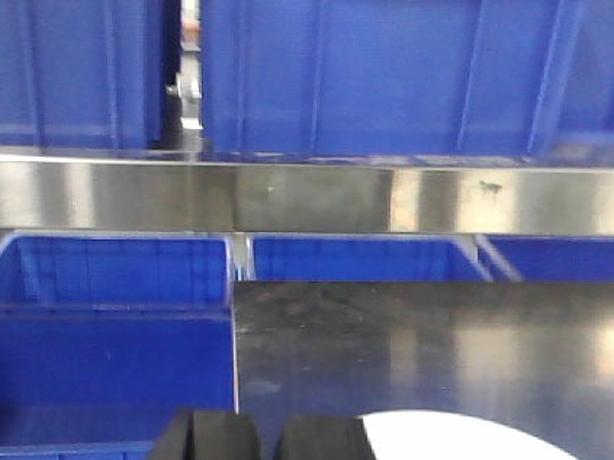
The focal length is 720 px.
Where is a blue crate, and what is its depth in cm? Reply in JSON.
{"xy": [344, 71], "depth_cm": 60.3}
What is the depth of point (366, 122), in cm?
62.3
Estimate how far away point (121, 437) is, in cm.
108.5
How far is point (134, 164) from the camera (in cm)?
57.7
